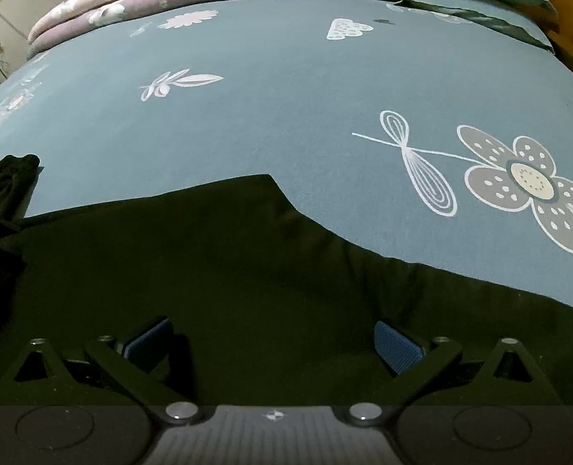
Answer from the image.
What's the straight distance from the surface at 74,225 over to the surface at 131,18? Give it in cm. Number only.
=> 102.3
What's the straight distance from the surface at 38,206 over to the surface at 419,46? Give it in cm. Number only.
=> 54.3
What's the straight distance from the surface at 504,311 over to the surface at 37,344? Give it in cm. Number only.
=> 20.5
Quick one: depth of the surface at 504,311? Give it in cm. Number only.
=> 13.4
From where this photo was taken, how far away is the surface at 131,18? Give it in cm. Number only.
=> 79.2
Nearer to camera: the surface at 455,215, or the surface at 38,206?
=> surface at 455,215
